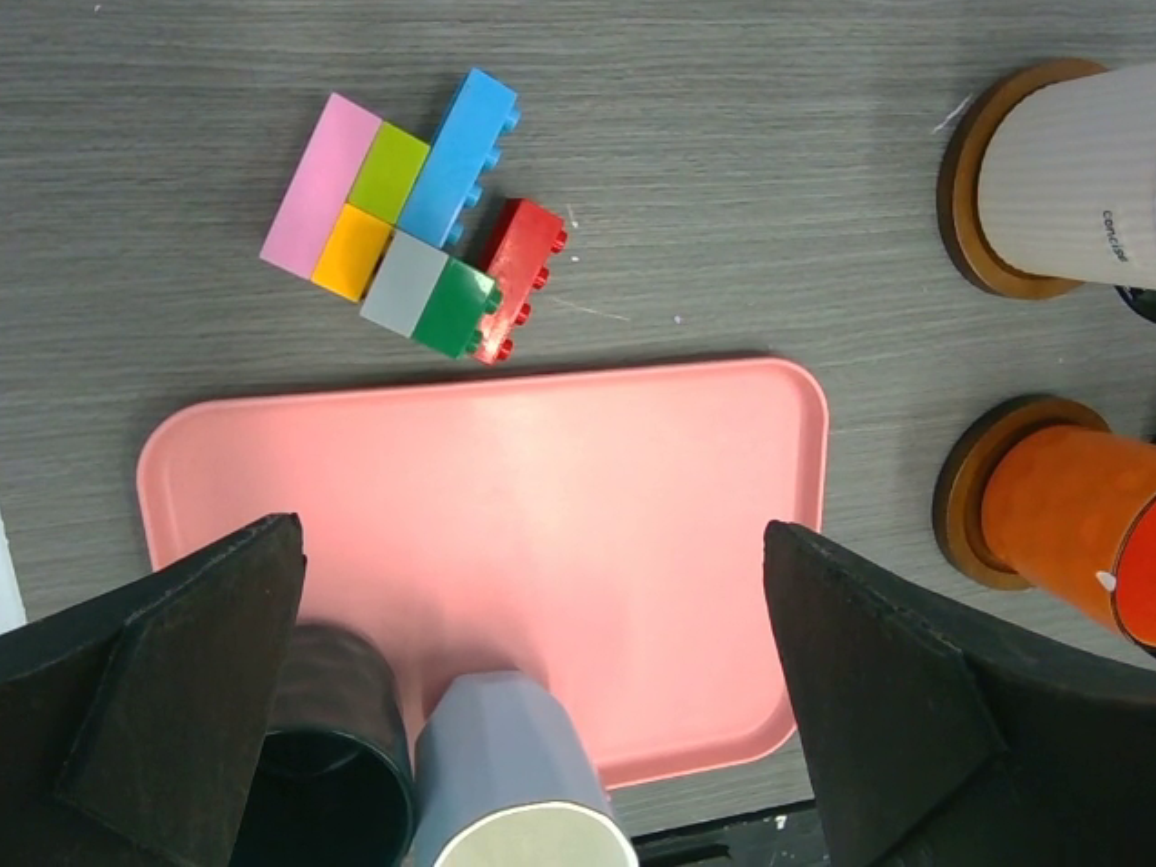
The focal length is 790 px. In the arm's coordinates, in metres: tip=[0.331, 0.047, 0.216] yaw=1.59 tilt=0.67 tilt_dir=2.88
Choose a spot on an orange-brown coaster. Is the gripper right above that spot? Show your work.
Orange-brown coaster: at (958, 495)
Where the gripper would land: (434, 371)
Error right in the image ≈ 0.269 m
Error up in the image ≈ -0.071 m
Image right, in the arm's axes = (cos(yaw), sin(yaw)) = (cos(1.59), sin(1.59)) = (-0.019, 1.000)
Image up, in the arm's axes = (-sin(yaw), cos(yaw)) = (-1.000, -0.019)
Move = error right × image right + error up × image up = 0.269 × (-0.019, 1.000) + (-0.071) × (-1.000, -0.019) = (0.066, 0.270) m
Target = tip + move = (0.331, 0.047) + (0.066, 0.270) = (0.397, 0.317) m
Distance to move = √(0.066² + 0.270²) = 0.278 m
Lined up (within 0.02 m)? 0.278 ≥ 0.02, so no
